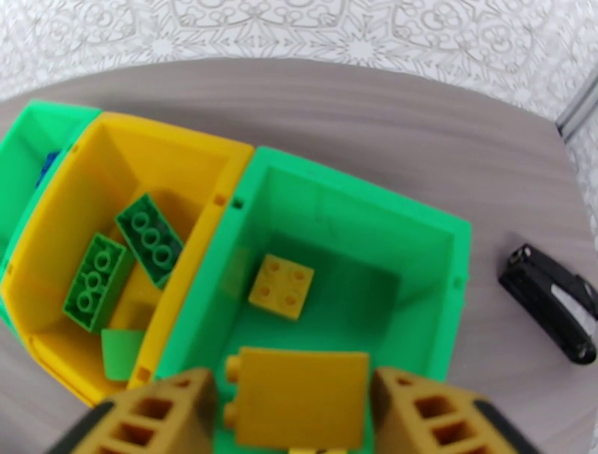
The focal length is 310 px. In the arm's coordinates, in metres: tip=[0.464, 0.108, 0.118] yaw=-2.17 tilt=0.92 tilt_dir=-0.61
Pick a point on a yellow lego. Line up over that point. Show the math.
Yellow lego: pixel (299, 385)
Where the gripper would land: (302, 385)
Error right in the image ≈ -0.001 m
Error up in the image ≈ 0.000 m
Image right, in the arm's axes = (cos(yaw), sin(yaw)) = (cos(-2.17), sin(-2.17)) = (-0.564, -0.826)
Image up, in the arm's axes = (-sin(yaw), cos(yaw)) = (0.826, -0.564)
Move = error right × image right + error up × image up = -0.001 × (-0.564, -0.826) + 0.000 × (0.826, -0.564) = (0.001, 0.001) m
Goal = tip + move = (0.464, 0.108) + (0.001, 0.001) = (0.465, 0.109) m
Distance to move = √(0.001² + 0.001²) = 0.001 m
Lined up before the move (within 0.02 m)? 0.001 < 0.02, so yes
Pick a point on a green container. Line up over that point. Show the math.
Green container: pixel (441, 299)
Where the gripper would land: (302, 385)
Error right in the image ≈ 0.066 m
Error up in the image ≈ 0.032 m
Image right, in the arm's axes = (cos(yaw), sin(yaw)) = (cos(-2.17), sin(-2.17)) = (-0.564, -0.826)
Image up, in the arm's axes = (-sin(yaw), cos(yaw)) = (0.826, -0.564)
Move = error right × image right + error up × image up = 0.066 × (-0.564, -0.826) + 0.032 × (0.826, -0.564) = (-0.011, -0.073) m
Goal = tip + move = (0.464, 0.108) + (-0.011, -0.073) = (0.453, 0.035) m
Distance to move = √((-0.011)² + (-0.073)²) = 0.074 m
Lined up before the move (within 0.02 m)? 0.074 ≥ 0.02, so no
